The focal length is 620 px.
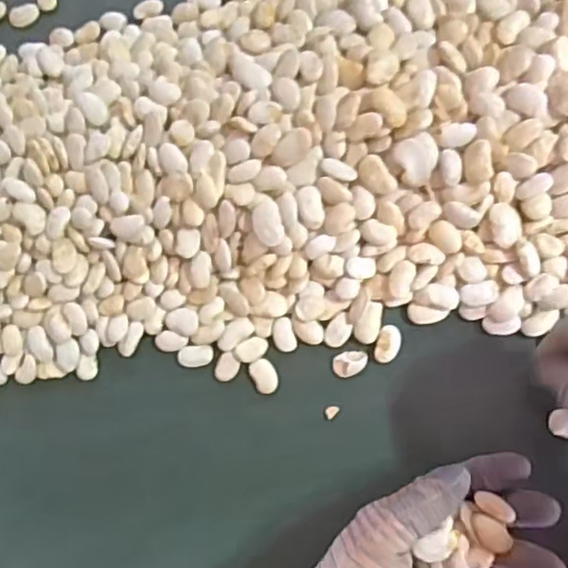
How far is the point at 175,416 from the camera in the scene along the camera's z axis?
0.428 meters

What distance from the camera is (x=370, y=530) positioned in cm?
33.8

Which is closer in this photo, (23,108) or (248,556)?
(248,556)

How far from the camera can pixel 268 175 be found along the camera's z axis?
1.347 ft

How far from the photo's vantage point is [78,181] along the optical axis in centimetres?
42.8

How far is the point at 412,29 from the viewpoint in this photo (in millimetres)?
430

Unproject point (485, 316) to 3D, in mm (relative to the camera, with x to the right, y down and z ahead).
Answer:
(129, 22, 408)

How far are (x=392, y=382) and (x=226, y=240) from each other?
0.476 feet

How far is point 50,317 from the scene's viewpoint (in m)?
0.434

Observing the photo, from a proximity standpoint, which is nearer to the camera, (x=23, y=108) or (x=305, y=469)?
(x=305, y=469)

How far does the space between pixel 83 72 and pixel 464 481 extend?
38.3 cm

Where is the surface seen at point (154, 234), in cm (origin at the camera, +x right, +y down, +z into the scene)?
(-9.0, -3.3, 42.6)

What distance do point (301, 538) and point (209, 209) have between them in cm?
22.7

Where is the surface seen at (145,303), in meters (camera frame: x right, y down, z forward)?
(-0.099, 0.014, 0.431)

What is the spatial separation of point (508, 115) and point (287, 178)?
5.57 inches

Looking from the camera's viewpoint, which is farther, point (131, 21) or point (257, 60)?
point (131, 21)

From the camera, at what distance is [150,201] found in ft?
1.402

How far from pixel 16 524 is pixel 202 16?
0.401 m

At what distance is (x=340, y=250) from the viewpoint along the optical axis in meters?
0.414

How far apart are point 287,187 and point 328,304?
8.1cm

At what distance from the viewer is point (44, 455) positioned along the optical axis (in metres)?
0.436
